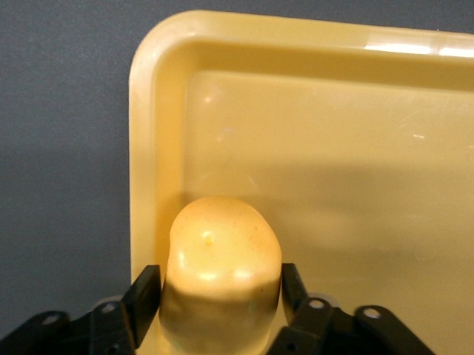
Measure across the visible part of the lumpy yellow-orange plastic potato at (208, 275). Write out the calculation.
Actual span ≈ 5.6 cm
Opposite edges: (166, 270), (280, 284)
Span in the image = sqrt((280 - 166)^2 + (284 - 270)^2) = 115 px
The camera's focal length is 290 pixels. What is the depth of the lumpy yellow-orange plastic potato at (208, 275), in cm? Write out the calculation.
Distance = focal length * actual span / span in the image = 290 * 5.6 / 115 = 14.1 cm
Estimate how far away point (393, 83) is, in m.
0.177
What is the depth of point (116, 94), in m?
0.178
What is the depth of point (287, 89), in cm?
17.7
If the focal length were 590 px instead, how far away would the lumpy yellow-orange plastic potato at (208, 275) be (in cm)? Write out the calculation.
Distance = focal length * actual span / span in the image = 590 * 5.6 / 115 = 28.7 cm
